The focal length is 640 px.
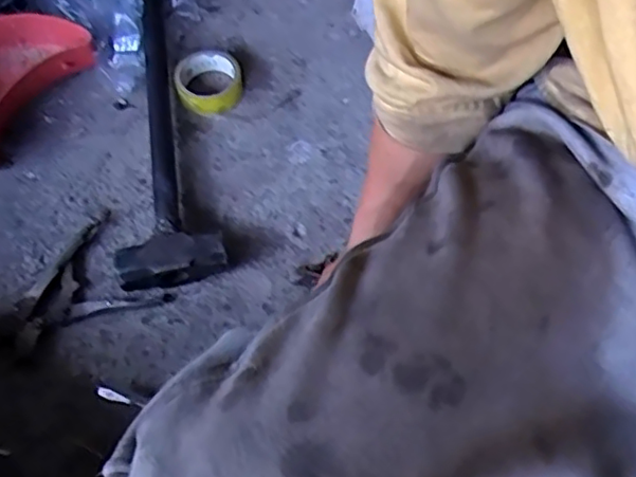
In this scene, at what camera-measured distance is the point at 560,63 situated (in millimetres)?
403

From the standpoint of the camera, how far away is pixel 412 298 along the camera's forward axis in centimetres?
29.2

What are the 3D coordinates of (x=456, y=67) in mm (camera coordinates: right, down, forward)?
(91, -112, 418)

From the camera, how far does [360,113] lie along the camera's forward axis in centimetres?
94.0

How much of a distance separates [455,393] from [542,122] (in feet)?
0.667

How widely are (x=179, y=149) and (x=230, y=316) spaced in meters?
0.250

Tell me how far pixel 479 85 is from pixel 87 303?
1.903ft

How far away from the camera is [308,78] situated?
96.7cm

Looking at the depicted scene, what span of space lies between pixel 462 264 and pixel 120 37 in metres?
0.763

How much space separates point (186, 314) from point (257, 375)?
55.4 centimetres

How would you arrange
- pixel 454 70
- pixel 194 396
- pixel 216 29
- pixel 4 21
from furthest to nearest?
pixel 216 29, pixel 4 21, pixel 454 70, pixel 194 396

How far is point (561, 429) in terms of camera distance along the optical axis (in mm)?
331

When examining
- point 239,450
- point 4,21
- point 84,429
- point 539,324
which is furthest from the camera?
point 4,21

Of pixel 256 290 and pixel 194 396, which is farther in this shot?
pixel 256 290

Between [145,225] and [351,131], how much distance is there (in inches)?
12.59

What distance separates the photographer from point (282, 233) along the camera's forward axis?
86.6 cm

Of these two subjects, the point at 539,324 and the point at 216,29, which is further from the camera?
the point at 216,29

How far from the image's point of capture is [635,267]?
0.379 metres

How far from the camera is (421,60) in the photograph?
0.421 metres

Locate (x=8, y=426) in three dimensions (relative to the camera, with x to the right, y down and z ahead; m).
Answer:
(-0.354, 0.216, 0.742)

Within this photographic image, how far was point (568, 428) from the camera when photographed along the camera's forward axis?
0.337 meters

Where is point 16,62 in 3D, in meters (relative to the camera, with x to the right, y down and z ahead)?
(-0.428, -0.249, 0.914)

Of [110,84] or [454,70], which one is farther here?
[110,84]
